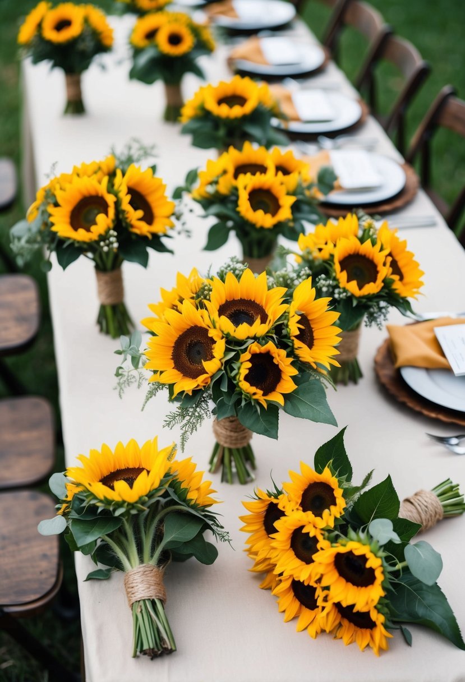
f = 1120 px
The camera sees the white place card at (354, 170) at a depth of 2.59 m.
The z-distance from the camera to the white dinner plate at (297, 69) is 3.22 m.
The estimated depth of the large sunflower bouquet at (351, 552) from the camera is 1.62 m.
